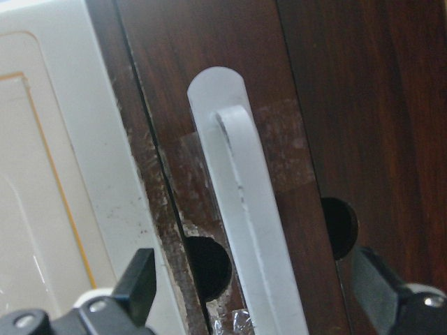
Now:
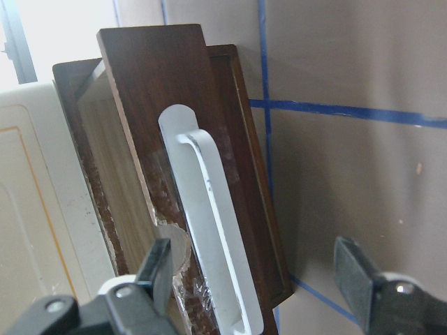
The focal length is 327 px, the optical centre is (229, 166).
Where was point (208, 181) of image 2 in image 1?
moved
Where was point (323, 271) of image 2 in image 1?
out of view
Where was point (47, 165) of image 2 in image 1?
[73, 143]
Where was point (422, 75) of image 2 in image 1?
out of view
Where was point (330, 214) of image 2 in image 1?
out of view
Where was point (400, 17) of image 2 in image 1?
out of view
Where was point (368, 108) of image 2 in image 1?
out of view
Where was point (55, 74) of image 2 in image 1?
out of view
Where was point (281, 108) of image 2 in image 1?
out of view
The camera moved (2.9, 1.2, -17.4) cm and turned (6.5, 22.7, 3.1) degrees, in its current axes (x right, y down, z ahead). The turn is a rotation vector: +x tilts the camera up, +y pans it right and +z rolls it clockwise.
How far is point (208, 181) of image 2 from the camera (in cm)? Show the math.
Same point in image 1: it moved, so can't triangulate
Depth: about 21.3 cm
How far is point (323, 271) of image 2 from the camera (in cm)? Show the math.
Same point in image 1: out of view, so can't triangulate
Depth: about 38.6 cm
